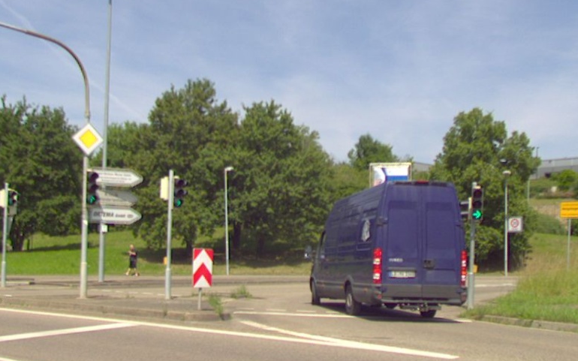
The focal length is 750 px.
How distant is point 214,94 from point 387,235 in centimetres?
4194

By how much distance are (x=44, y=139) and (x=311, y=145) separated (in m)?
23.0

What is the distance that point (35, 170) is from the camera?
5886 cm

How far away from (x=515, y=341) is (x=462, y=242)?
10.8 feet

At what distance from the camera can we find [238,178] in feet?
163

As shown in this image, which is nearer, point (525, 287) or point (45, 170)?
point (525, 287)

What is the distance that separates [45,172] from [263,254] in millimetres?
19751

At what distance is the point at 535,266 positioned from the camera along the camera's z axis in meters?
22.5

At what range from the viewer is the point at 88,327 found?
43.3 feet

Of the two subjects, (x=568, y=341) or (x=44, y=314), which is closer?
(x=568, y=341)

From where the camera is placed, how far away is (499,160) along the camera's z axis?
5141 cm

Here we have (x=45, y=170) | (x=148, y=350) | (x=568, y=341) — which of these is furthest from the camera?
(x=45, y=170)

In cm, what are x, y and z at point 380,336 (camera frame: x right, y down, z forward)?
(149, 248, 1218)

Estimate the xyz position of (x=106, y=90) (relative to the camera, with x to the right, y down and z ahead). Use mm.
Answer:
(-7297, -3461, 29759)

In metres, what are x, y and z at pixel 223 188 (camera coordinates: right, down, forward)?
(-5.01, 0.60, 56.72)

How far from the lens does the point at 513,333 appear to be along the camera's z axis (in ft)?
42.7

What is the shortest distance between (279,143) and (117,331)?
38.4 meters

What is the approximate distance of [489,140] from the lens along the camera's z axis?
2069 inches

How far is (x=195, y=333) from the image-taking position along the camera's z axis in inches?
483

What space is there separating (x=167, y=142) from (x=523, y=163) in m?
23.9

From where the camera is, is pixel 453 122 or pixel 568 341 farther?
pixel 453 122

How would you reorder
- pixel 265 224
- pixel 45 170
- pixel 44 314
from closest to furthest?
pixel 44 314, pixel 265 224, pixel 45 170

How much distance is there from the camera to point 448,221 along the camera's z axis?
48.3 feet
